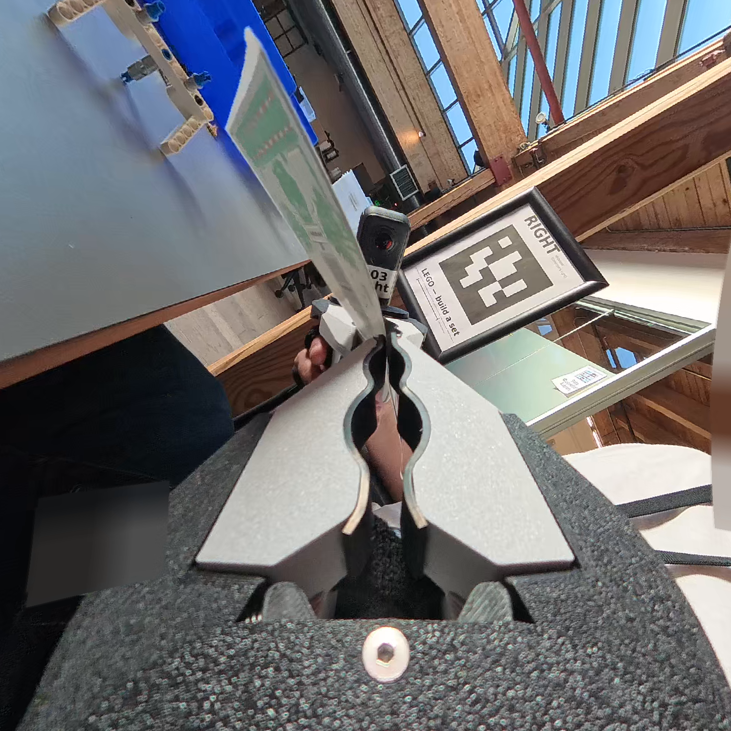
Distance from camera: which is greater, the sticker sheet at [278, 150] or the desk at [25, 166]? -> the desk
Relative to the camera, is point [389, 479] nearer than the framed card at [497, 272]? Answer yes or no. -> yes
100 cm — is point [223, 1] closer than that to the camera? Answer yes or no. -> yes
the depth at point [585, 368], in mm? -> around 2615 mm
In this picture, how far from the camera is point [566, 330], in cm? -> around 360.0 cm
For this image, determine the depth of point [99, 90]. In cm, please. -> around 21.3 cm
